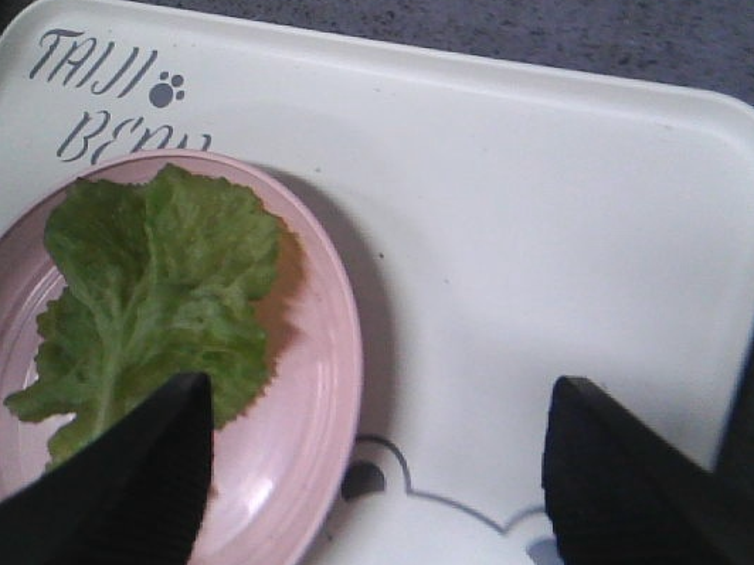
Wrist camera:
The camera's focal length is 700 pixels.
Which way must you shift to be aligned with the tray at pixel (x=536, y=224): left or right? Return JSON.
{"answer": "right"}
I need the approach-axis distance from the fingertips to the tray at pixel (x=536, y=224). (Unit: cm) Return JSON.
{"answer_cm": 14.9}
